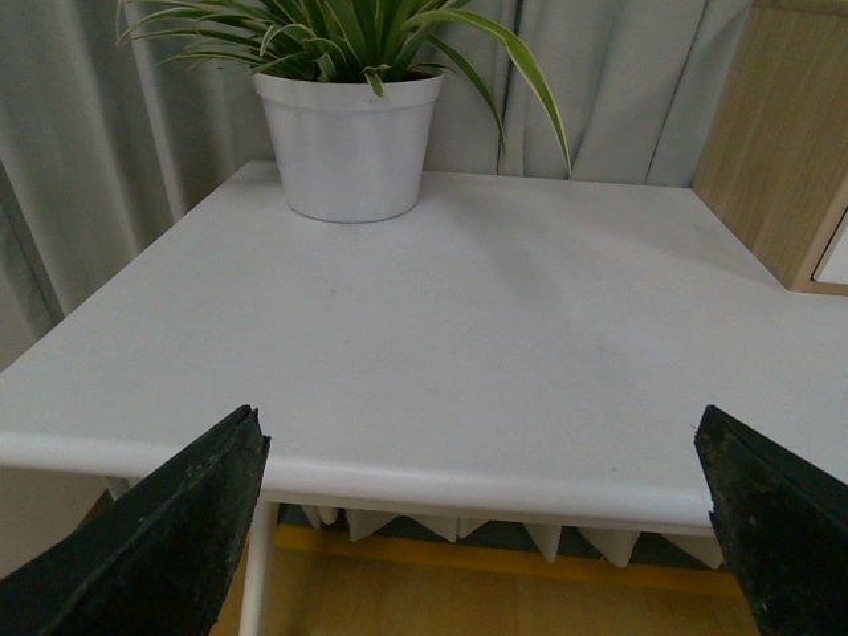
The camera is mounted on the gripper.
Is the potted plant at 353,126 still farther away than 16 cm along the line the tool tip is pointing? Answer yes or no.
Yes
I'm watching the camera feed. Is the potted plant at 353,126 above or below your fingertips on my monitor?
Above
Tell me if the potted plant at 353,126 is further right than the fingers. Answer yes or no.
No
